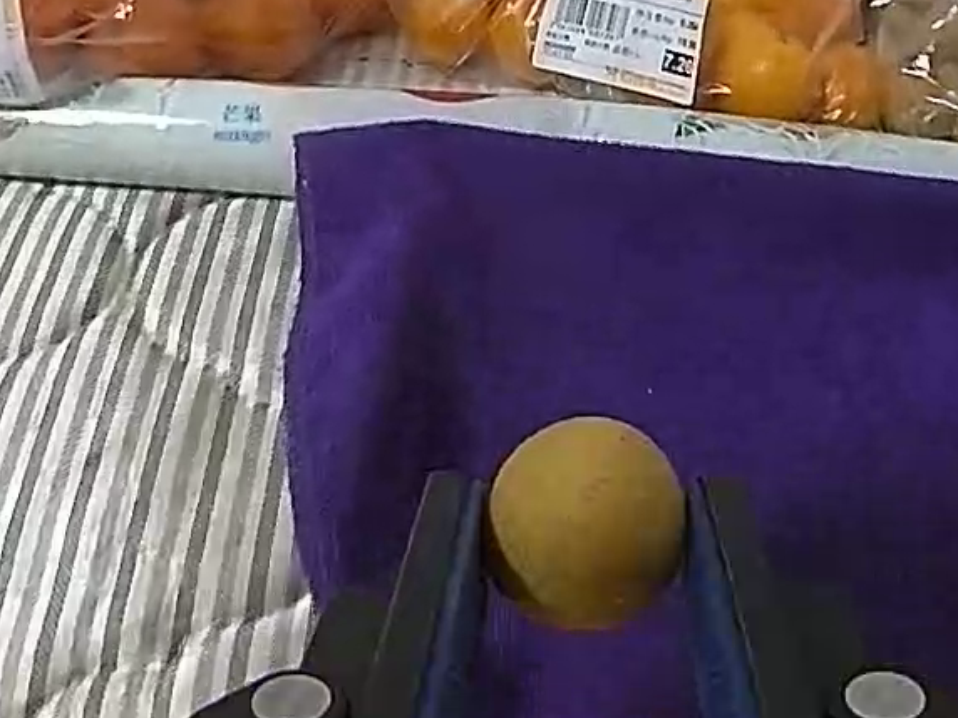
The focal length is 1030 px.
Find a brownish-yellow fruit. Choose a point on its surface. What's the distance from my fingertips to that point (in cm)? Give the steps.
Where the fingertips would meet: at (580, 509), depth ≈ 13.1 cm
Brownish-yellow fruit: at (585, 519), depth ≈ 11.2 cm
Forward = object depth - fingertip depth = 11.2 - 13.1 = -1.9 cm
Right of the fingertips ≈ 0.1 cm
Down from the fingertips ≈ -0.4 cm
Total distance = √(forward² + right² + down²) = √((-1.9)² + 0.1² + (-0.4)²) = 1.9 cm
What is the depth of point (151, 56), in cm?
29.9
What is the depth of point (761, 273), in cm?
27.9
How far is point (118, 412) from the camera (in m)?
0.243
